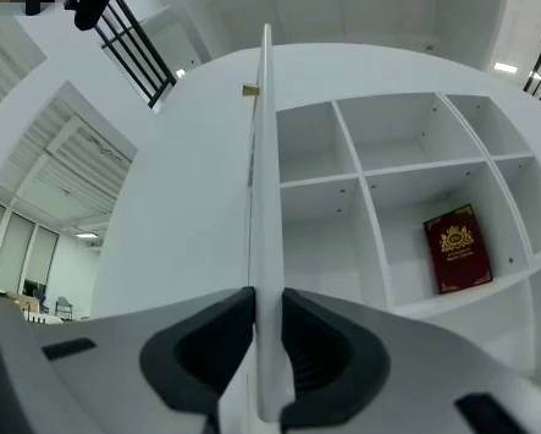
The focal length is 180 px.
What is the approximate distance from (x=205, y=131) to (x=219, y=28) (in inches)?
164.54

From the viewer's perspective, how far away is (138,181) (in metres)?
1.112

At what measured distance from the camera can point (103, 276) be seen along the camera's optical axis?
861mm

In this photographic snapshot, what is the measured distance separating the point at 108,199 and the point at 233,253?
10.399ft

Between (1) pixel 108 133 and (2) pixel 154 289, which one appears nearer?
(2) pixel 154 289

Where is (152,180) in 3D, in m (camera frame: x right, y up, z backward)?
(-0.775, 0.227, -1.062)

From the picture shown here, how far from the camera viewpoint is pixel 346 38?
308.1cm

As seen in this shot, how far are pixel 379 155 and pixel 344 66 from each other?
3.044ft

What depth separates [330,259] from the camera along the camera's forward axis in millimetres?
590

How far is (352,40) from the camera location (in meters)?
3.115

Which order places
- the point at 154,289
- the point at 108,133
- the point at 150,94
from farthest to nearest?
the point at 150,94 > the point at 108,133 > the point at 154,289

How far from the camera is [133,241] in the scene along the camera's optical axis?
35.16 inches

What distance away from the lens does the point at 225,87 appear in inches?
52.64

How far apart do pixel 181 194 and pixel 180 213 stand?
4.51 inches

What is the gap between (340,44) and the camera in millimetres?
1231

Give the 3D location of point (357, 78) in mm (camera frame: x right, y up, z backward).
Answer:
(582, 896, -955)

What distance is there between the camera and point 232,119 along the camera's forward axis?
1086 millimetres

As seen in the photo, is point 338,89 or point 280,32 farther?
point 280,32

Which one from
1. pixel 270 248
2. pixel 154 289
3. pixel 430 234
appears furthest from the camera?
pixel 154 289

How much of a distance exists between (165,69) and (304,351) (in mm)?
2921

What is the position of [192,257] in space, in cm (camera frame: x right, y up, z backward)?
(-33.4, -17.8, -75.5)

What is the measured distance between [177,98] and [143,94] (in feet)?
1.676

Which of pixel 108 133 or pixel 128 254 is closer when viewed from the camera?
pixel 128 254
